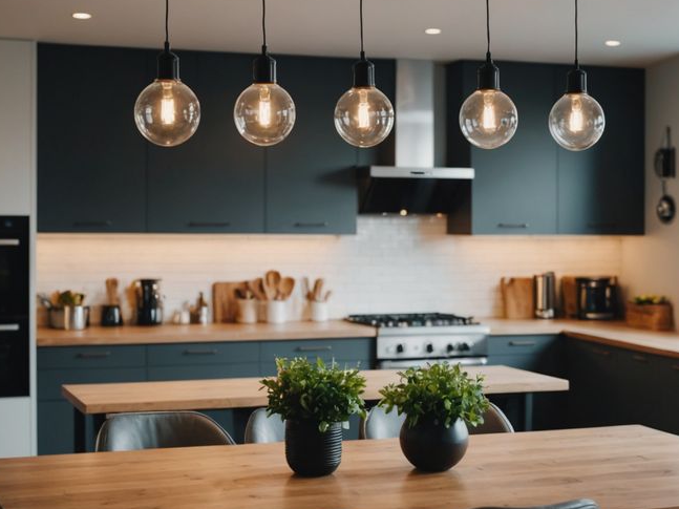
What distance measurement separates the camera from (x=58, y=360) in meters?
5.78

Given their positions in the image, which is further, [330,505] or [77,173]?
[77,173]

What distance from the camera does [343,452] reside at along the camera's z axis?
3.26 m

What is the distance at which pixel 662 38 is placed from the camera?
5762 mm

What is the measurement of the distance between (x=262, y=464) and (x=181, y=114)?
104 centimetres

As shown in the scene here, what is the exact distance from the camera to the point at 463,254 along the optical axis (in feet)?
23.3

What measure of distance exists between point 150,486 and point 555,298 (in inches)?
190

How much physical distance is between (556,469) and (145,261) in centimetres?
404

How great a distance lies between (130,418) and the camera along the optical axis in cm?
364

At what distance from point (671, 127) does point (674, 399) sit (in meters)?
1.81

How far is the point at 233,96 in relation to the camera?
20.6ft

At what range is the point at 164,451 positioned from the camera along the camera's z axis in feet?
10.8

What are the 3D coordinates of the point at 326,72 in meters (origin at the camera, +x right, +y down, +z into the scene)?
(-0.07, -1.09, 6.39)

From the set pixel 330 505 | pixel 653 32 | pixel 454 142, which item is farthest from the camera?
pixel 454 142

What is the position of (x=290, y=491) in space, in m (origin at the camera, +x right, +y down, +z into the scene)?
(-0.13, 0.61, 2.76)

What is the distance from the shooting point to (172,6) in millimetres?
5046

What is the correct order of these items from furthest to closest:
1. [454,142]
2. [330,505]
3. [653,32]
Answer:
[454,142], [653,32], [330,505]

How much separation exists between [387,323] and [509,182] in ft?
4.01

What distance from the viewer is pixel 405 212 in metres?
6.76

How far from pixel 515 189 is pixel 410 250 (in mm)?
820

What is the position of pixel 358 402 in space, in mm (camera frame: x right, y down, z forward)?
(53, 409, 2947)

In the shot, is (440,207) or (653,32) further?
(440,207)
